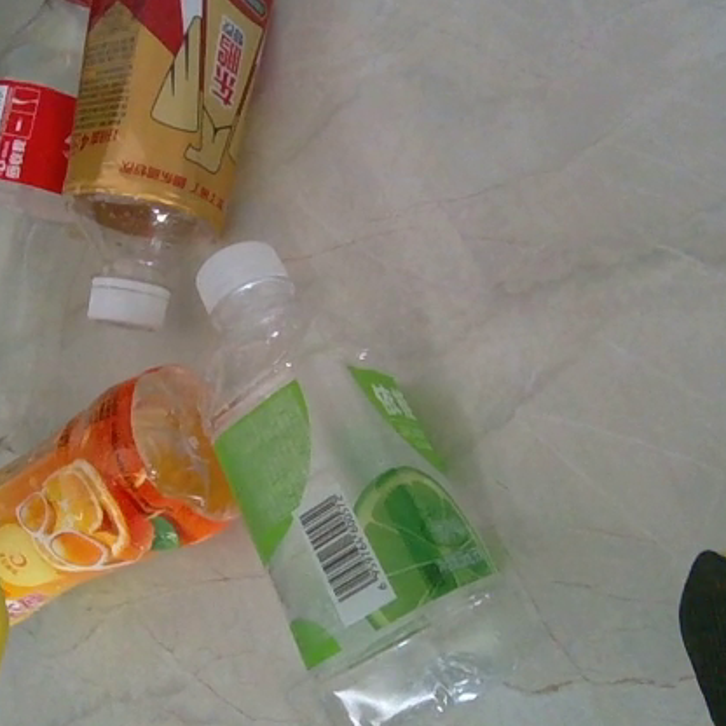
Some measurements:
what's the forward distance to the white cap at 245,262 from the fingertips along the approach axis
A. 7.0 cm
B. 10.6 cm
C. 16.2 cm
Answer:
C
From fingertips to the orange-drink bottle at 128,484, what's the distance?
A. 14.6 cm
B. 26.7 cm
C. 89.4 cm
D. 48.9 cm
Answer:
A
Is the white cap at 245,262 positioned to the left or right of the gripper in this frame?
A. right
B. left
Answer:
B
